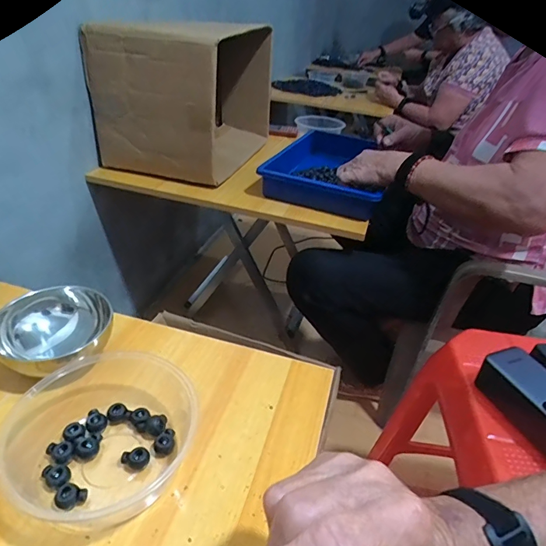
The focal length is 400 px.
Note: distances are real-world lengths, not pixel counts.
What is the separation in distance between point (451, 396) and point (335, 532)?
1.366 feet

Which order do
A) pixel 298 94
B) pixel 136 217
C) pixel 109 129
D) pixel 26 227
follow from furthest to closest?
1. pixel 298 94
2. pixel 136 217
3. pixel 109 129
4. pixel 26 227

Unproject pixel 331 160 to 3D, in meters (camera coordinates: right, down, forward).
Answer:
(0.154, -0.297, 1.068)

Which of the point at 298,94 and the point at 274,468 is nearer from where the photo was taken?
the point at 274,468

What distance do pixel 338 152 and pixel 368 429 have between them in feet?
2.29

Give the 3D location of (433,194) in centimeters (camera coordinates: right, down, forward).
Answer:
(26.4, -12.9, 66.5)

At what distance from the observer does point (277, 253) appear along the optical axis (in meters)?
1.33

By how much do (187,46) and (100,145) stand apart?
0.955 feet

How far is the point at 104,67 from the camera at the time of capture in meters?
0.76

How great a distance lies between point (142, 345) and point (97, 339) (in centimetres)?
5.7

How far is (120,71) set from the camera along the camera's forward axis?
2.482 feet

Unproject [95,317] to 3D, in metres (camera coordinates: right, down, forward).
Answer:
(-0.192, 0.048, 0.436)

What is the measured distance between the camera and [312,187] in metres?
0.77

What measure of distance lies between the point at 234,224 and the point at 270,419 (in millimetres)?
665

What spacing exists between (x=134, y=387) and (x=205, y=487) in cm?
13.0

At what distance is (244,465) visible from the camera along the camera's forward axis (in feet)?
1.15

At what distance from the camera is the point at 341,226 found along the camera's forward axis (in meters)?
0.75

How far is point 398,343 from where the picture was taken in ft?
2.91

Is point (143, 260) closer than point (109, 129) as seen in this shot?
No

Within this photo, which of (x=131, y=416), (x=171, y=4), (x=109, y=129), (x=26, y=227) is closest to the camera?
(x=131, y=416)

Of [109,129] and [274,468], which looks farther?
[109,129]

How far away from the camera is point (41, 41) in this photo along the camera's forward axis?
2.277 feet

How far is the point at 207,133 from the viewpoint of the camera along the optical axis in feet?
2.52
